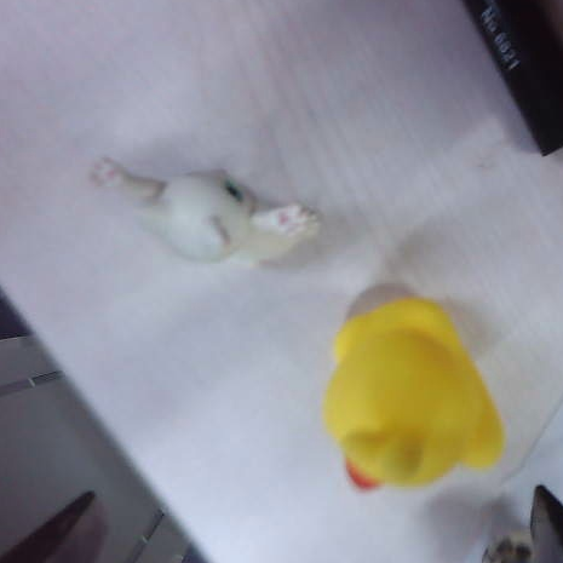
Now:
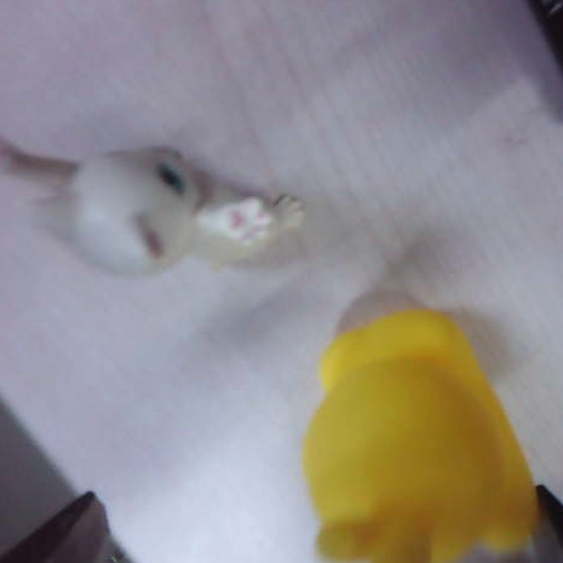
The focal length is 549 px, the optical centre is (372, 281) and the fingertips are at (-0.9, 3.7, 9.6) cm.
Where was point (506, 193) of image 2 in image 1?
[480, 207]
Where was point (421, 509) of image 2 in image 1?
[416, 429]
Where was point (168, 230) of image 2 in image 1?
[233, 227]
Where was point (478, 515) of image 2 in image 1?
[458, 440]
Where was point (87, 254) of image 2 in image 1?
[174, 246]
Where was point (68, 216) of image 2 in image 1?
[162, 217]
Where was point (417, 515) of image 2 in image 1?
[413, 432]
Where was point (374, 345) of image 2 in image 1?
[378, 326]
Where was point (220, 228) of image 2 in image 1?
[271, 224]
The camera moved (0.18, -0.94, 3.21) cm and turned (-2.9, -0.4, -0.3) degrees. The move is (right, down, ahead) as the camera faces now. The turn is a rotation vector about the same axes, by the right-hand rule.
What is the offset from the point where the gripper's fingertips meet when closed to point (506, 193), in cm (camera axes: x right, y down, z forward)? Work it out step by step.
Same point in image 1: (480, 207)
Lens distortion: small
With the camera's turn undone = (480, 207) rotated by (2.9, 0.4, 0.3) degrees = (485, 179)
Disparity in x = 485 - 506 = -21 px
Pixels from centre = 485 - 372 = 113 px
Depth = (focal length * move right - pixels from centre * move ahead) / disparity = (549 * 0.18 - 113 * 3.21) / (-21) = (98.82 - 362.73) / (-21) = -263.91 / (-21) = 12.6 cm
Right of the camera = (x - centre x) * depth / focal length = (506 - 372) * 12.6 / 549 = 3.1 cm
Down from the camera = (y - centre y) * depth / focal length = (193 - 281) * 12.6 / 549 = -2.0 cm
From the fingertips = (right, down, depth) - fingertips = (3.1, -2.0, 12.6) - (-0.9, 3.7, 9.6) = (4.0, -5.7, 3.0) cm
Between the fingers? no
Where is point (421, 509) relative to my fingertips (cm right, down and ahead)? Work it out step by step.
Same point in image 1: (416, 429)
Lens distortion: small
With the camera's turn undone = (416, 429) rotated by (2.9, 0.4, 0.3) degrees = (419, 400)
Disparity in y = 400 - 509 = -109 px
Pixels from centre = 400 - 281 = 119 px
Depth = (focal length * move down - pixels from centre * move ahead) / disparity = (549 * (-0.94) - 119 * 3.21) / (-109) = (-516.06 - 381.99) / (-109) = -898.05 / (-109) = 8.2 cm
Right of the camera = (x - centre x) * depth / focal length = (421 - 372) * 8.2 / 549 = 0.7 cm
Down from the camera = (y - centre y) * depth / focal length = (509 - 281) * 8.2 / 549 = 3.4 cm
From the fingertips = (right, down, depth) - fingertips = (0.7, 3.4, 8.2) - (-0.9, 3.7, 9.6) = (1.6, -0.3, -1.4) cm
Between the fingers? yes
